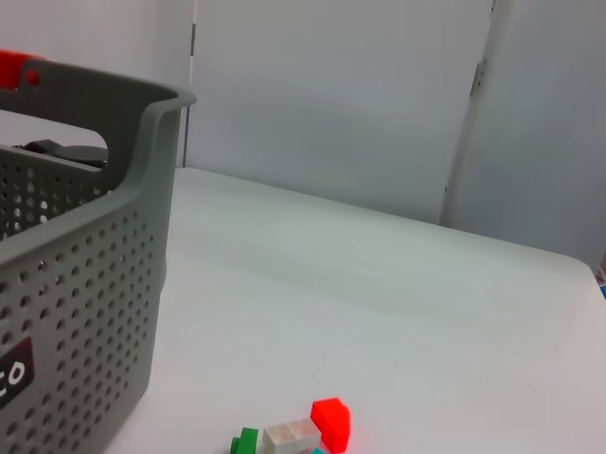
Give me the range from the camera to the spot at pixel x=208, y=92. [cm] approx. 85.0 cm
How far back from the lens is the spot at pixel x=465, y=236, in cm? approx. 78.1 cm
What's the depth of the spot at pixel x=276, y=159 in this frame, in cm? approx. 86.9 cm
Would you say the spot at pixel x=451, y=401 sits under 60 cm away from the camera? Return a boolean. true
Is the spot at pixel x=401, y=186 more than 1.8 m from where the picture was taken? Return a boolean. false
